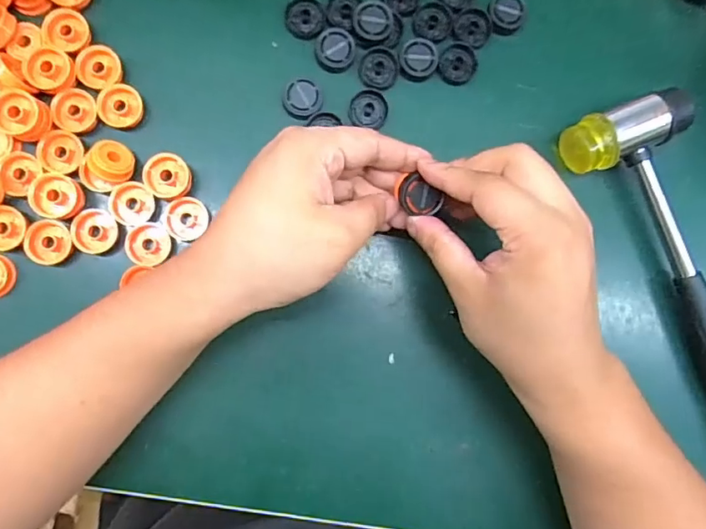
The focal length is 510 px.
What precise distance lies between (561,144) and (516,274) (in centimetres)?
13.9

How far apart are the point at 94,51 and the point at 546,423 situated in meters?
0.333

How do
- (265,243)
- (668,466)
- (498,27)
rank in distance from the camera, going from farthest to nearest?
(498,27) > (668,466) > (265,243)

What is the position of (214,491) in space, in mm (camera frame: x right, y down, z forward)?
(-83, 136, 309)

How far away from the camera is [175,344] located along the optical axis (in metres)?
0.237

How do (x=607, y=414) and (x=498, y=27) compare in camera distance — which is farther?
(x=498, y=27)

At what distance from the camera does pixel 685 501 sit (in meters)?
0.269

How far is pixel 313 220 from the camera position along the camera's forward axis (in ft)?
0.779

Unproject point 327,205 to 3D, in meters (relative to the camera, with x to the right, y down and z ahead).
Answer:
(-0.012, -0.028, 0.247)

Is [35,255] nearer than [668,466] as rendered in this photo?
No

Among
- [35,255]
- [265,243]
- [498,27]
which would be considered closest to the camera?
[265,243]

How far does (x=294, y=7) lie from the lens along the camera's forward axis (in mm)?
325

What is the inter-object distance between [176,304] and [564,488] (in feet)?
0.793

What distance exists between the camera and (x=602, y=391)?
25.6 cm

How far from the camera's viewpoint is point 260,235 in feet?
0.767

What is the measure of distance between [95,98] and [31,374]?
16.6 cm

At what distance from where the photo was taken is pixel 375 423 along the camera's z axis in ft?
1.068

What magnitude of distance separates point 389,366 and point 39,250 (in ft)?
0.722

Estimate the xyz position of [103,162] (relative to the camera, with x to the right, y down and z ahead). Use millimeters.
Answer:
(-143, -59, 295)

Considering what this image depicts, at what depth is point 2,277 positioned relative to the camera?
297 mm

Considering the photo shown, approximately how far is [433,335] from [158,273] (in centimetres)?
17.3

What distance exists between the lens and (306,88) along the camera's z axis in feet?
1.053
